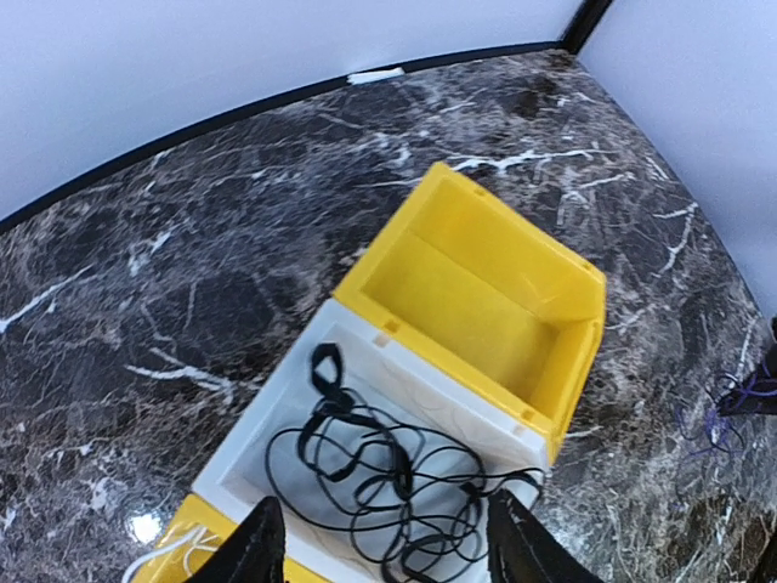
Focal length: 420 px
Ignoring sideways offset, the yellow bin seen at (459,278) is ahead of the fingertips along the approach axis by 23.5cm.
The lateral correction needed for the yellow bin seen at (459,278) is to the right.
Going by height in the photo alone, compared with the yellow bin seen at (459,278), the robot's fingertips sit lower.
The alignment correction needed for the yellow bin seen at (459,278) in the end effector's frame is 5.9cm to the right and 3.3cm down.
